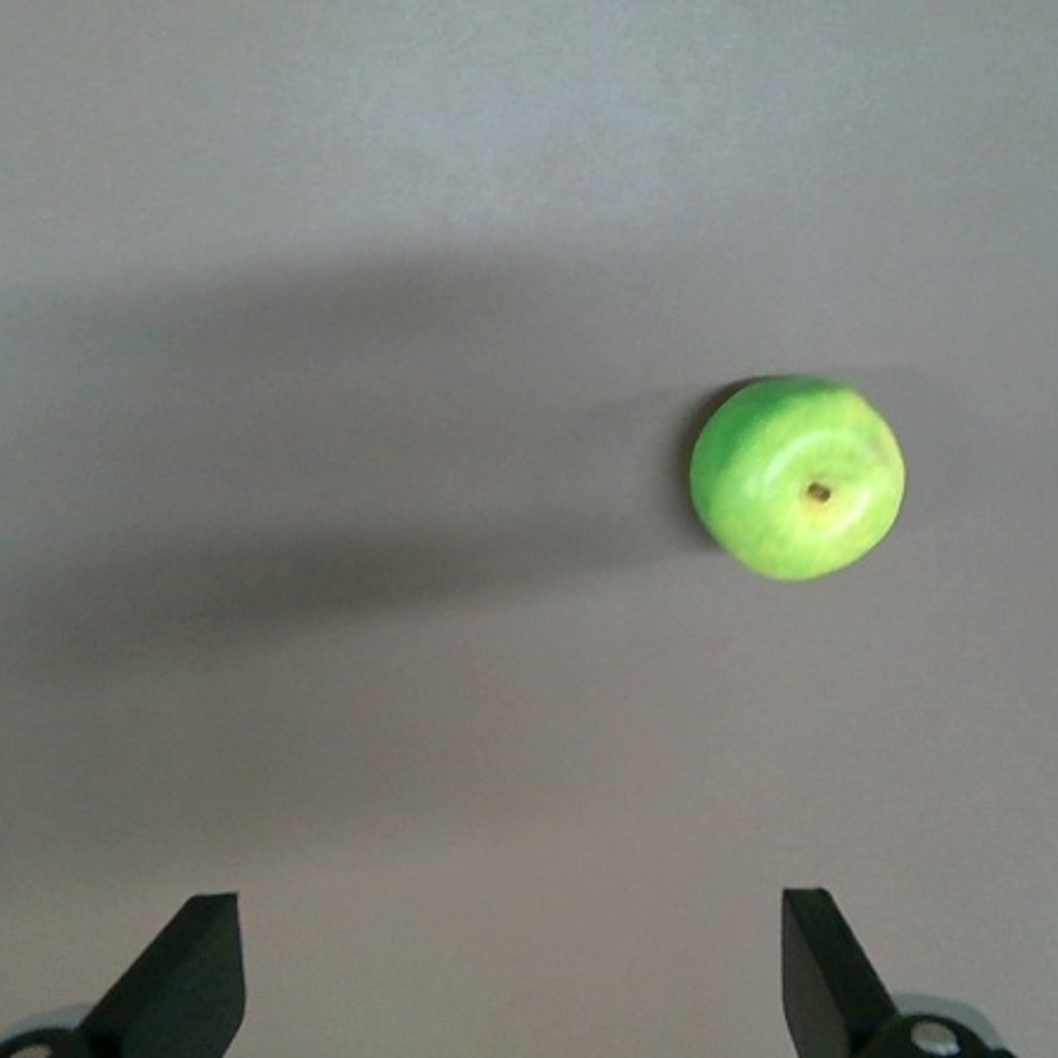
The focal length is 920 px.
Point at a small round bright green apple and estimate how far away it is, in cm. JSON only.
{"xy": [795, 473], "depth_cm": 34.4}
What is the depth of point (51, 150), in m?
0.337
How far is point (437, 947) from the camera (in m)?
0.493
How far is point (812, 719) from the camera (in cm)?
46.4
